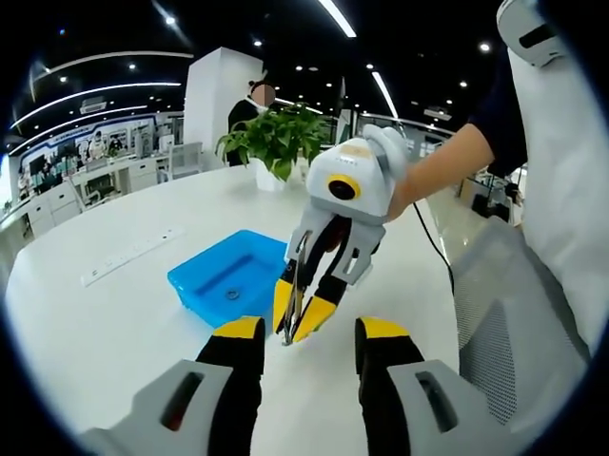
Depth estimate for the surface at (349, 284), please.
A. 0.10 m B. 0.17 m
B. 0.17 m
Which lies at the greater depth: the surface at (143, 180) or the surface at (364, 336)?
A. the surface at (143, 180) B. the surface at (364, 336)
A. the surface at (143, 180)
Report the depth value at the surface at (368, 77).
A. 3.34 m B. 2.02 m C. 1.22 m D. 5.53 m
A. 3.34 m
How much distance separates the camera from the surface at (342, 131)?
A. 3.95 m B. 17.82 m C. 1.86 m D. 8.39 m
C. 1.86 m
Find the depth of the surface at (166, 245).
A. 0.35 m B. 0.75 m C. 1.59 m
A. 0.35 m
